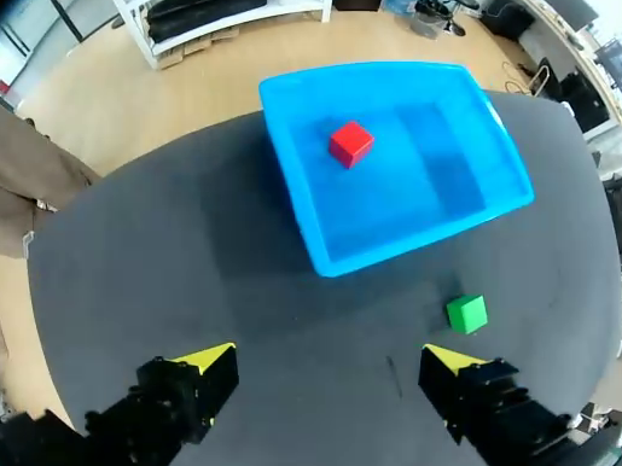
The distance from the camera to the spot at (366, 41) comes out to 118.2 centimeters.
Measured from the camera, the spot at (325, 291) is 22.5 centimeters away.
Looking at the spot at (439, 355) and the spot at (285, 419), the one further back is the spot at (285, 419).
